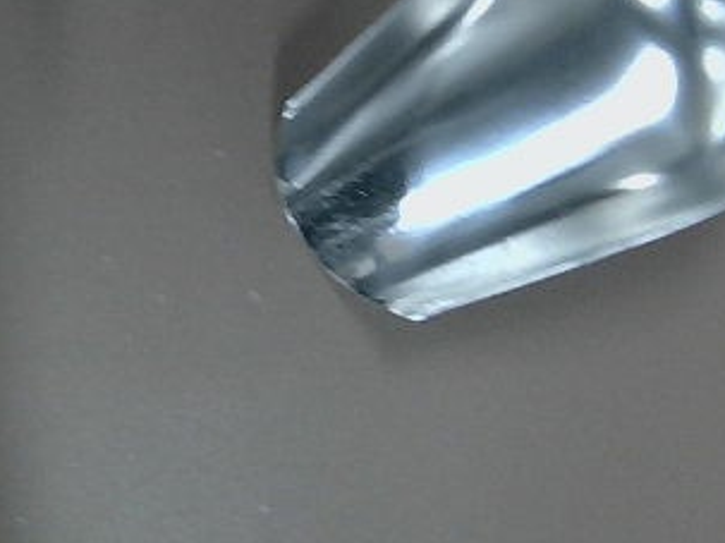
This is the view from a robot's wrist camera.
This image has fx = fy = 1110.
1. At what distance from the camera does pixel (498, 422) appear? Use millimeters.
About 338 millimeters from the camera.
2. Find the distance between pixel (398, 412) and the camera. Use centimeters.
The camera is 33.1 centimeters from pixel (398, 412).
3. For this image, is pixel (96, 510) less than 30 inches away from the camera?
Yes.
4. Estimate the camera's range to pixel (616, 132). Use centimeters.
Maybe 30.7 centimeters.
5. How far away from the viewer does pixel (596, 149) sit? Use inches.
12.0 inches or so.
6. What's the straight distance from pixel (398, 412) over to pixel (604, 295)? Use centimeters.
Around 7.0 centimeters.
